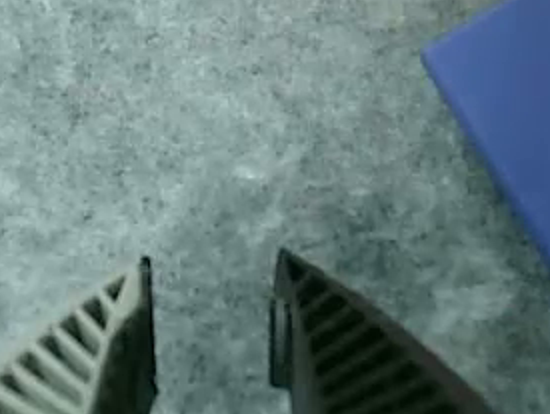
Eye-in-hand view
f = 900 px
[INFO] the spot at pixel column 135, row 59 z-depth: 159 millimeters
[INFO] est. distance the spot at pixel column 473, row 259 to the spot at pixel column 135, row 59: 68 millimeters
[INFO] Euclidean the spot at pixel column 57, row 5–the spot at pixel column 7, row 379: 80 millimeters
[INFO] extra depth of the spot at pixel column 473, row 259 over the spot at pixel column 7, row 379: 48 millimeters
[INFO] distance from camera to the spot at pixel column 101, row 255: 153 millimeters
[INFO] the spot at pixel column 101, row 257 depth from viewpoint: 153 millimeters
